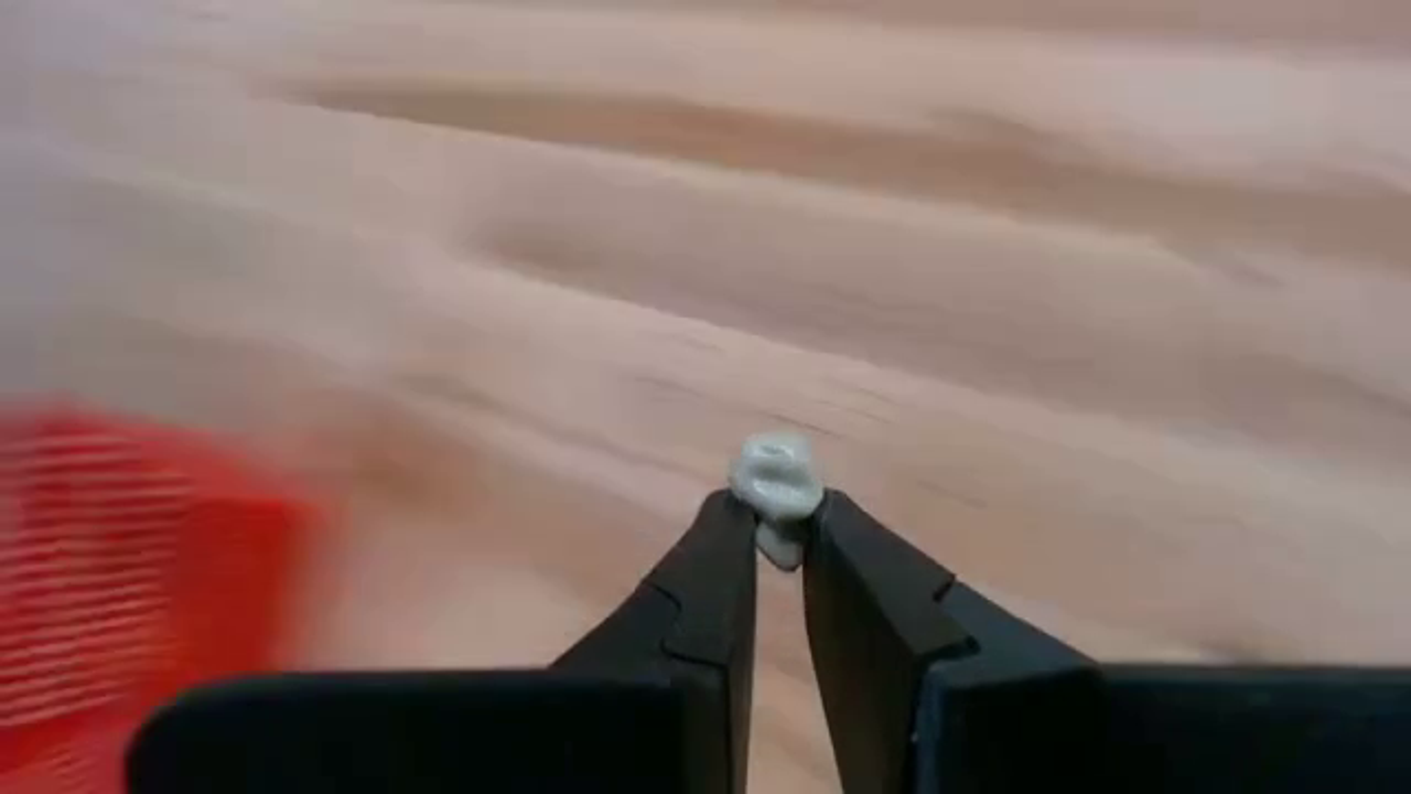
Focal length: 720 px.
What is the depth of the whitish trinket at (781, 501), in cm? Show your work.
True size ≈ 1.8 cm
Endpoints: (757, 434), (801, 554)
Size in the image = √((801 − 757)² + (554 − 434)²) = 128 px
Depth = focal length × true size / size in the image = 720 × 1.8 / 128 = 10.1 cm
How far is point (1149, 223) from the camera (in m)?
0.161
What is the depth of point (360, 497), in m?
0.247
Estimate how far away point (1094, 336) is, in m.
0.164
